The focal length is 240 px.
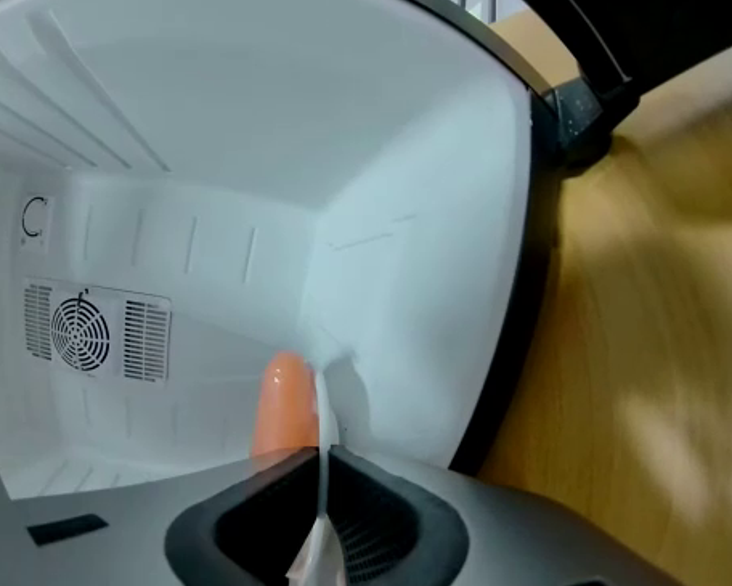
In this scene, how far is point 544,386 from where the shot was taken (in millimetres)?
86

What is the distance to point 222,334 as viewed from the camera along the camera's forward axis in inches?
8.67

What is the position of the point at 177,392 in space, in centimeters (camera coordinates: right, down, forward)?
(-20.4, 10.5, 20.1)

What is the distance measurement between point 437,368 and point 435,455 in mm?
32

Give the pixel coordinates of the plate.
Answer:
[325,403]

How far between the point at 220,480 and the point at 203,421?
0.225m

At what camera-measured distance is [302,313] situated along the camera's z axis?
245 mm

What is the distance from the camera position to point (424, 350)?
8.7 centimetres

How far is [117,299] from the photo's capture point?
17.0 centimetres

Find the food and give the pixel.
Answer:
(284, 403)

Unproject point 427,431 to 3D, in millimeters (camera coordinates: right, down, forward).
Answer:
(23, 47, 76)

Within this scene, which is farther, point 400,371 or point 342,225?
point 342,225

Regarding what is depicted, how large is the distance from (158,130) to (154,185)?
0.102 meters

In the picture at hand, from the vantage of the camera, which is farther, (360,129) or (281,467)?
(360,129)

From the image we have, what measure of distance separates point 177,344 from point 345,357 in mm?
190

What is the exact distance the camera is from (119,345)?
17.2 cm

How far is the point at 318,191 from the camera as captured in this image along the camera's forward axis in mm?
201

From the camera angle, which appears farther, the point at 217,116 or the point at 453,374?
the point at 217,116

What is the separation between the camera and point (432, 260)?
9.2 cm
